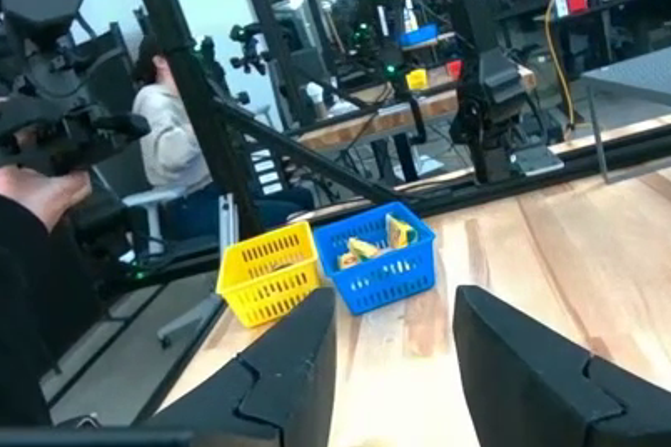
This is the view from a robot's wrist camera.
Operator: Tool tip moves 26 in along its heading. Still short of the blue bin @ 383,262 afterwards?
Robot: no
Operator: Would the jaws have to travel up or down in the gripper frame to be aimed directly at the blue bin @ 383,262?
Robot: down
